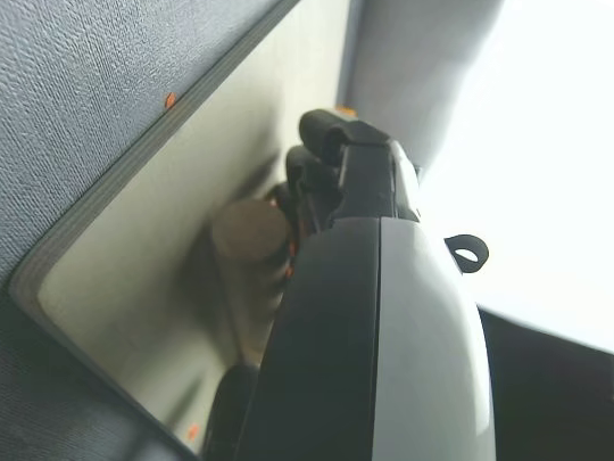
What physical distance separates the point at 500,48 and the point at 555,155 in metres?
0.13

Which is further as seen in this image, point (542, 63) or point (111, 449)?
point (542, 63)

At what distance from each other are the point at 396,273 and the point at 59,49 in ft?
0.23

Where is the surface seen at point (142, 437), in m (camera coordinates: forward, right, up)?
(0.143, -0.066, -0.083)

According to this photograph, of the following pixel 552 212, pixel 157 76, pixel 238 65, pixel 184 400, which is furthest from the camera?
pixel 552 212

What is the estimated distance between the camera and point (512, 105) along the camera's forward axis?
33.7cm

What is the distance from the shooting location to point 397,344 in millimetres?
60

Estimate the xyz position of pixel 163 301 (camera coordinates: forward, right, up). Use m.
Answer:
(0.113, -0.044, -0.022)

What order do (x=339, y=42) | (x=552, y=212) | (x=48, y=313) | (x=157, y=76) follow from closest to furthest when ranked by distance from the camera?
1. (x=48, y=313)
2. (x=157, y=76)
3. (x=339, y=42)
4. (x=552, y=212)

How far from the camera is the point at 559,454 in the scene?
17.50 inches

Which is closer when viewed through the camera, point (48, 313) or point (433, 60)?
point (48, 313)

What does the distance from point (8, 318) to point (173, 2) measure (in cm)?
7.7

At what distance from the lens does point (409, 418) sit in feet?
0.17

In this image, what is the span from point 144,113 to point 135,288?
1.74 inches

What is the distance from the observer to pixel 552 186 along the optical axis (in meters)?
0.38

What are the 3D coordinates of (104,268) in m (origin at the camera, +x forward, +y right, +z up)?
(0.082, -0.045, -0.008)

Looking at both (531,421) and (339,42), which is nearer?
(339,42)

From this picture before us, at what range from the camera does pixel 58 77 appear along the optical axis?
65 millimetres

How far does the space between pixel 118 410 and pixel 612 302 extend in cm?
59.1

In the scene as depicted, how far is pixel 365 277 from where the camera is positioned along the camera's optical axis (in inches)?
2.71

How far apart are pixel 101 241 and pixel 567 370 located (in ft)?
2.13

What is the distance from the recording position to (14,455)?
0.08m

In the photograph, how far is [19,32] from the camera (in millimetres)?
56
